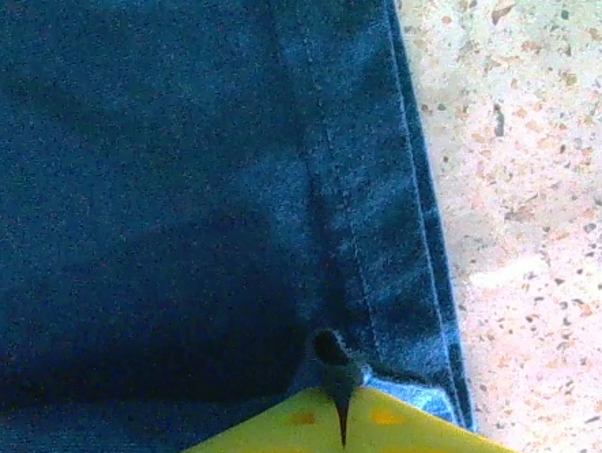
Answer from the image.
At what distance from the camera does the spot at pixel <90, 101> appear?
Answer:
Approximately 12.9 cm
what's the real distance the spot at pixel <33, 307> to the spot at pixel <569, 198>
Answer:
Approximately 14.6 cm
Please tell me the depth of the spot at pixel <270, 163> as seen from the camera.
Answer:
Approximately 12.9 cm
Please tell me the depth of the spot at pixel <33, 307> as seen from the camera.
Answer:
Approximately 15.2 cm
Tell me the distance from the camera to the spot at pixel <271, 119>.
Answer:
Approximately 12.5 cm
What's the z-distance of the spot at pixel <356, 77> from the camera?
Answer:
Approximately 12.0 cm
